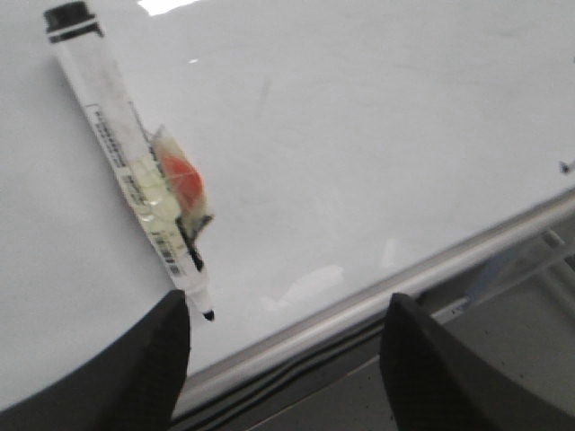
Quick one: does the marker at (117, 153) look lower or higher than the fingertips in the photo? higher
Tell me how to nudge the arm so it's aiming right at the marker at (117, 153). 62 mm to the left, then 29 mm up
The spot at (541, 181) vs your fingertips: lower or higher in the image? higher
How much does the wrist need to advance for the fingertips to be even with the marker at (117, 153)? 65 mm
